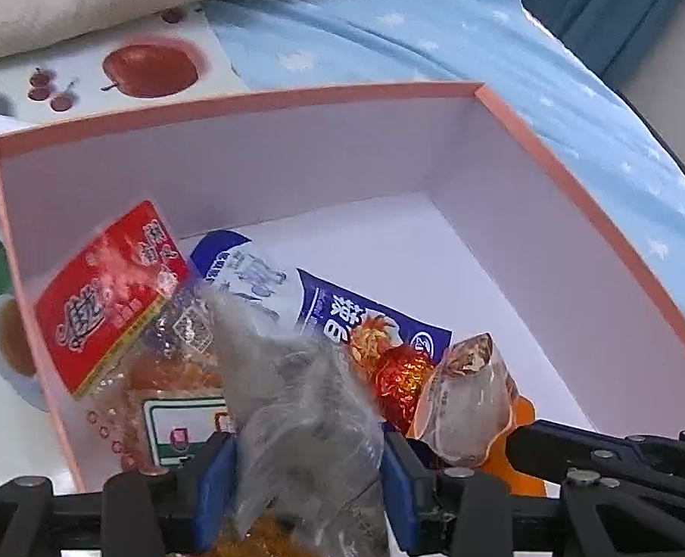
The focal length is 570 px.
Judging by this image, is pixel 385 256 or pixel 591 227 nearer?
pixel 591 227

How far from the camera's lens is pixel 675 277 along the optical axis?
54.7cm

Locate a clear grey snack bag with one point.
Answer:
[297,415]

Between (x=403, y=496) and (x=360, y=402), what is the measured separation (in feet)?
0.112

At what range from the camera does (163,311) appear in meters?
0.271

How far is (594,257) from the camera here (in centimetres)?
35.7

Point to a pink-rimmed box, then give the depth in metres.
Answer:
(538, 205), 0.386 metres

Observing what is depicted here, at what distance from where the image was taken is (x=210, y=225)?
1.210 ft

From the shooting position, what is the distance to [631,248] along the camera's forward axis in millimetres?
331

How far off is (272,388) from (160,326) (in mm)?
149

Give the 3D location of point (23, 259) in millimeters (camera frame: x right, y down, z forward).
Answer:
(-185, -13, 293)

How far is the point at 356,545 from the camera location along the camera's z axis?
127 mm

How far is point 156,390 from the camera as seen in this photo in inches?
9.93

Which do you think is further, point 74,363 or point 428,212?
point 428,212

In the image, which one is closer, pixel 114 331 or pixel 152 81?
pixel 114 331

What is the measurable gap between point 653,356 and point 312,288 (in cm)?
23.0

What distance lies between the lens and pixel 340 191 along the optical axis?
419 mm

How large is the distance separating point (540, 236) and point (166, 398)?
0.919 ft

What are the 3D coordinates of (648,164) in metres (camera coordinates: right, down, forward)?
(0.428, -0.164, 0.699)
